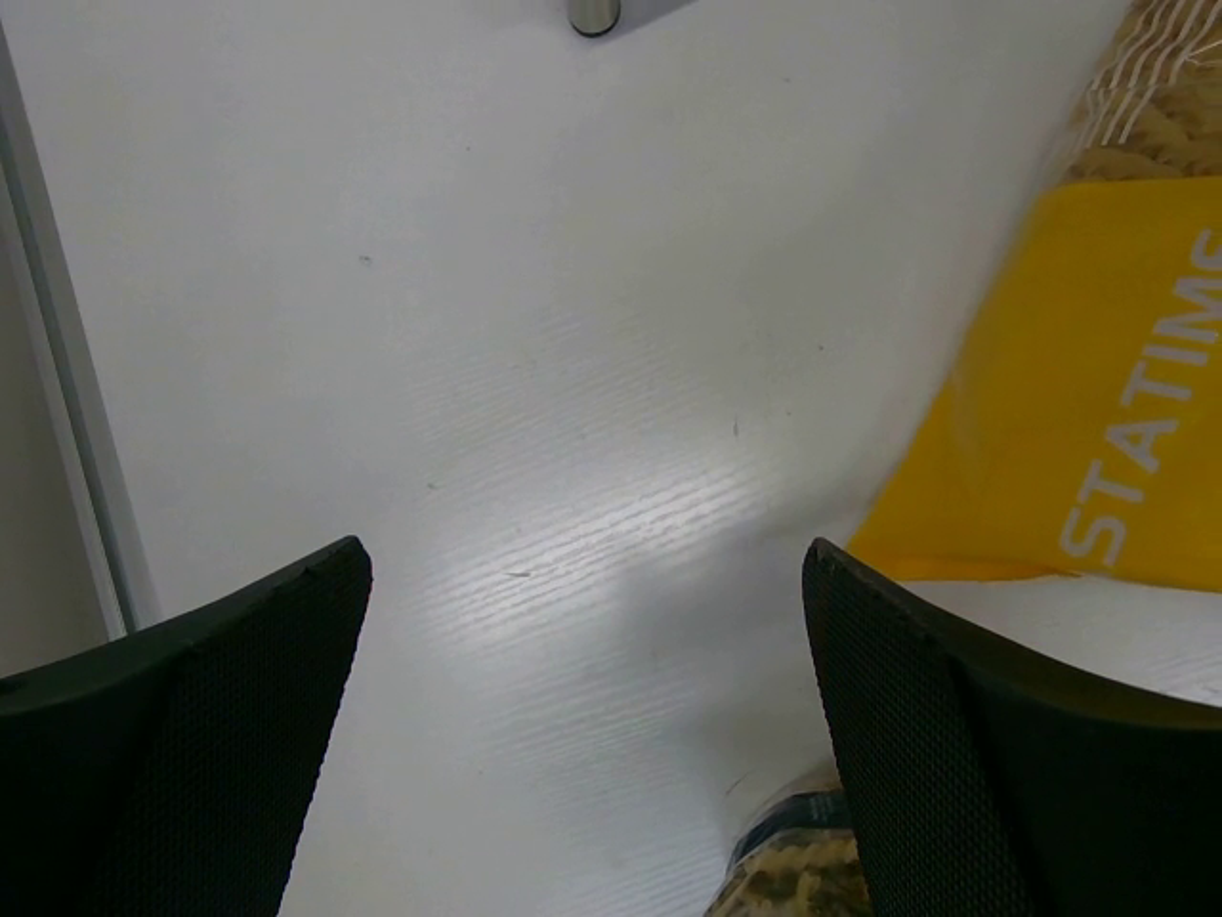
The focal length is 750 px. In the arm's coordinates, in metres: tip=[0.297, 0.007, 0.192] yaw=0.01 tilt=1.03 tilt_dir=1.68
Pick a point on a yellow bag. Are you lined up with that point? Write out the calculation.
Yellow bag: at (1087, 402)
Spot straight below the gripper: (662, 564)
Gap right in the image ≈ 0.150 m
Gap up in the image ≈ 0.054 m
Image right, in the arm's axes = (cos(yaw), sin(yaw)) = (cos(0.01), sin(0.01)) = (1.000, 0.010)
Image up, in the arm's axes = (-sin(yaw), cos(yaw)) = (-0.010, 1.000)
Move = gap right · image right + gap up · image up = 0.150 · (1.000, 0.010) + 0.054 · (-0.010, 1.000) = (0.149, 0.056) m
New position = tip + move = (0.297, 0.007) + (0.149, 0.056) = (0.446, 0.063) m
Distance to move = √(0.149² + 0.056²) = 0.159 m
Lined up (within 0.02 m)? 0.159 ≥ 0.02, so no
